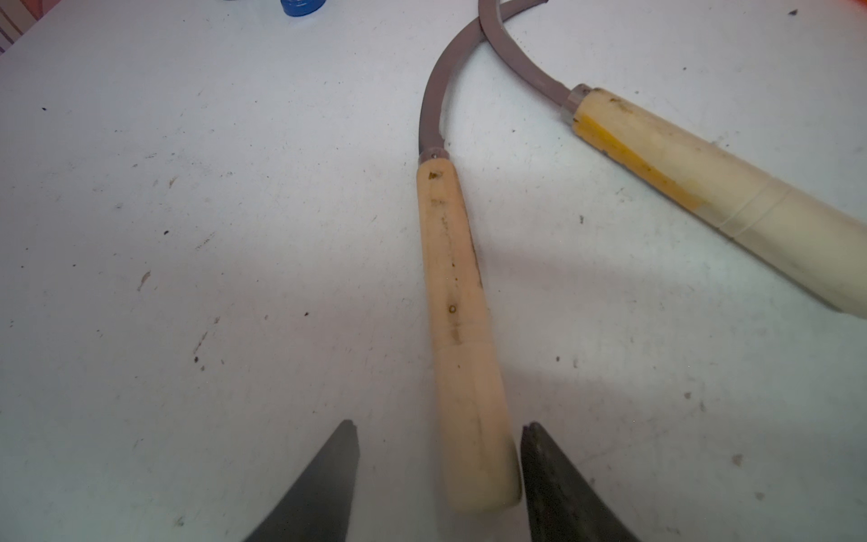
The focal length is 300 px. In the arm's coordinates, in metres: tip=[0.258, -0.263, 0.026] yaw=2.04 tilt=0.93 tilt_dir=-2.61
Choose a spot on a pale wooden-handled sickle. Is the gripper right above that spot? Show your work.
Pale wooden-handled sickle: pixel (772, 224)
Spot straight below the gripper: (440, 436)
Error right in the image ≈ 0.125 m
Error up in the image ≈ 0.065 m
Image right, in the arm's axes = (cos(yaw), sin(yaw)) = (cos(2.04), sin(2.04)) = (-0.452, 0.892)
Image up, in the arm's axes = (-sin(yaw), cos(yaw)) = (-0.892, -0.452)
Move = error right × image right + error up × image up = 0.125 × (-0.452, 0.892) + 0.065 × (-0.892, -0.452) = (-0.114, 0.082) m
New position = tip + move = (0.258, -0.263) + (-0.114, 0.082) = (0.144, -0.181) m
Distance to move = √((-0.114)² + 0.082²) = 0.140 m
Lined up (within 0.02 m)? 0.140 ≥ 0.02, so no
